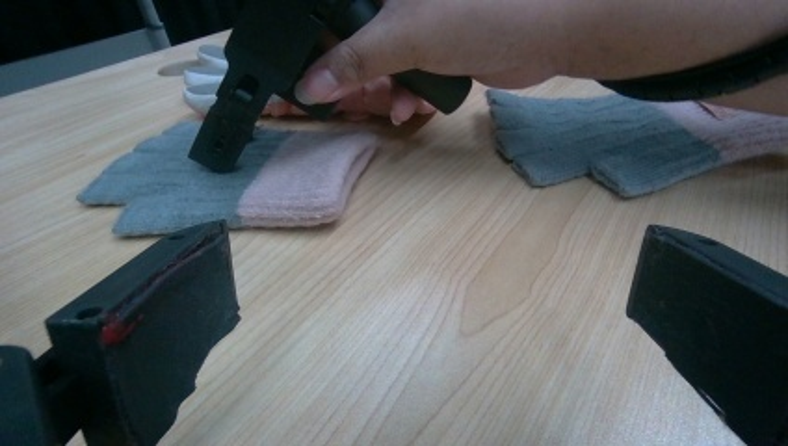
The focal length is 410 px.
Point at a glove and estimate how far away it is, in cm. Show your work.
Position in the image: (231, 183)
Edge pixels: (91, 183), (365, 167)
Size in pixels = sqrt((365 - 91)^2 + (183 - 167)^2) = 274 px
Actual size: about 15.9 cm
Depth = focal length * actual size / size in pixels = 410 * 15.9 / 274 = 23.8 cm
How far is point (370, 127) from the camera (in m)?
0.282
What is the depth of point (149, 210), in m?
0.207
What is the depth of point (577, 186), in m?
0.217
